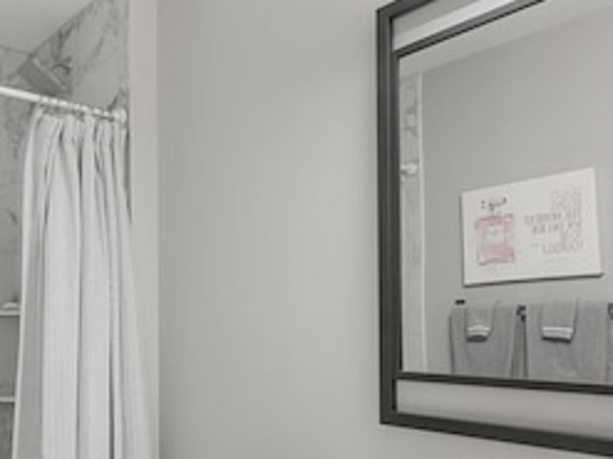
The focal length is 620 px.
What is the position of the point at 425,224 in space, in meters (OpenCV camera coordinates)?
(0.22, 0.00, 1.36)

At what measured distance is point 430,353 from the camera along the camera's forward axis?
51.6 inches

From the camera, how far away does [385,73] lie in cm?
144

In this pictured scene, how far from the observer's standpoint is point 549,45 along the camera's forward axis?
127 cm

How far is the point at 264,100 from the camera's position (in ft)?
5.60

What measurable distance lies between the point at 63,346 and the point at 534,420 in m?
1.16

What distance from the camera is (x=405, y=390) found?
1.34 metres

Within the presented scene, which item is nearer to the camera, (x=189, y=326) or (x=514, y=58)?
(x=514, y=58)

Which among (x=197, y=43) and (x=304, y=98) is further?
(x=197, y=43)

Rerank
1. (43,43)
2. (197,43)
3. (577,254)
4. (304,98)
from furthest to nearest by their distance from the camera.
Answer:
(43,43), (197,43), (304,98), (577,254)

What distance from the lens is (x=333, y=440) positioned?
1431mm

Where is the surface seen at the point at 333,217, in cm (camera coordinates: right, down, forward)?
(5, -2, 151)

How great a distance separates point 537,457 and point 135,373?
3.56ft

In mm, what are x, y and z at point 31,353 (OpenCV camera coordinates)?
(-797, 355, 1640)

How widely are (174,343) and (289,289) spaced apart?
1.66ft

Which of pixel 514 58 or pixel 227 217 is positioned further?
pixel 227 217

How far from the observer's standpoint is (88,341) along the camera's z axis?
1.67m

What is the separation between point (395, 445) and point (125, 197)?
3.63 feet

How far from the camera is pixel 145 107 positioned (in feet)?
6.72

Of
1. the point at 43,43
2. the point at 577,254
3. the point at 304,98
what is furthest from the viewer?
the point at 43,43

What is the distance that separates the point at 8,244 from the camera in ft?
7.92

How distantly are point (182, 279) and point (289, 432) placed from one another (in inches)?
24.0

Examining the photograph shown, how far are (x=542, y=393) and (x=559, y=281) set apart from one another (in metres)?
0.20
